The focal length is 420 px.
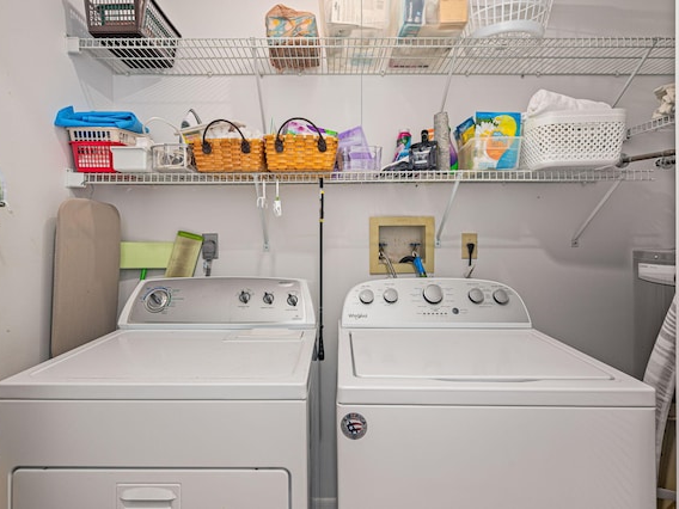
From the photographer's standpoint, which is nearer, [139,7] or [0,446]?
[0,446]

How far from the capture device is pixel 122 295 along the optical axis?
193cm

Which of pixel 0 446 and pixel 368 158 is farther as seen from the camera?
pixel 368 158

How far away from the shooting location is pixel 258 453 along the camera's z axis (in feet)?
3.31

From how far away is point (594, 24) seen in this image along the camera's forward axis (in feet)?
6.54

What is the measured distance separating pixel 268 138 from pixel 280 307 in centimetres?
64

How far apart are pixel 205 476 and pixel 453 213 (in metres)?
1.49

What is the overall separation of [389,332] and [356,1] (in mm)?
1241

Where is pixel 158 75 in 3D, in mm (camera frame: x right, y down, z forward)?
(-845, -833, 1951)

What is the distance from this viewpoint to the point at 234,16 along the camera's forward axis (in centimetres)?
193

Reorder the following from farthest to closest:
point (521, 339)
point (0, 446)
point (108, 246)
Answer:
point (108, 246) > point (521, 339) > point (0, 446)

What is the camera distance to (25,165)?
1420 millimetres

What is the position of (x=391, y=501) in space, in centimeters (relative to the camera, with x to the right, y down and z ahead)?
(12, 59, 101)

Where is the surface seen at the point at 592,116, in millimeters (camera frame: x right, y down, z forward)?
(889, -487, 1523)

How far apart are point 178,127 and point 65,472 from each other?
148 cm

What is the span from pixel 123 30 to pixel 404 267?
149cm

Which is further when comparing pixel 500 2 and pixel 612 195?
pixel 612 195

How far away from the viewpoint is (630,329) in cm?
201

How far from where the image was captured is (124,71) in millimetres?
1919

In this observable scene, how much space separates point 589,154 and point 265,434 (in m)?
1.43

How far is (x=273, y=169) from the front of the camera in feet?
5.19

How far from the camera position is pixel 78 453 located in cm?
100

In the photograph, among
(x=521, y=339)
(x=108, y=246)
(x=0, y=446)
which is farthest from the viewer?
(x=108, y=246)
